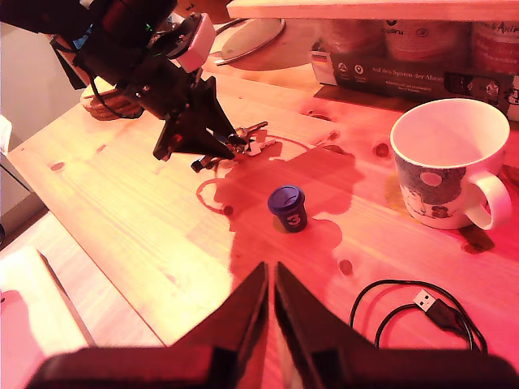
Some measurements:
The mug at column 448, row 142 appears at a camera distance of 33.1 centimeters.
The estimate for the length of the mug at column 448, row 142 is 11.1 centimeters.
